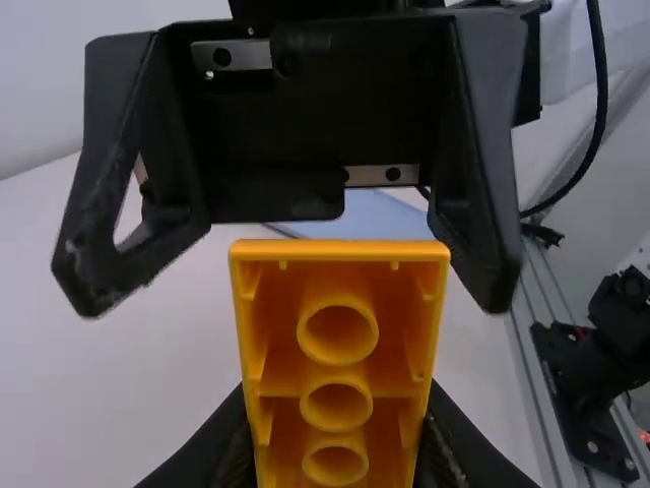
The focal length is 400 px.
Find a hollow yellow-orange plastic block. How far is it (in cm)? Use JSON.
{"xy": [339, 315], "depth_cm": 7.7}
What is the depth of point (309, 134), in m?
0.14
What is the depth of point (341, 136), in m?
0.14
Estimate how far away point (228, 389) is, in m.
0.35
